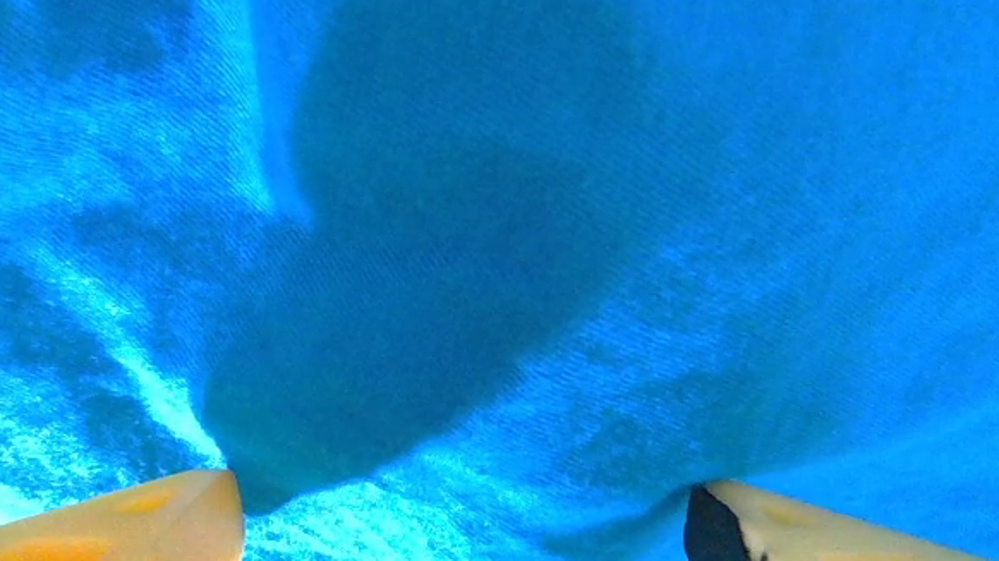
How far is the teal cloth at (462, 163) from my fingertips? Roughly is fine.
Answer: 5 centimeters from the fingertips.
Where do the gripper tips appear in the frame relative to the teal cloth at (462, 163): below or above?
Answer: In the frame, the gripper tips are below the teal cloth at (462, 163).
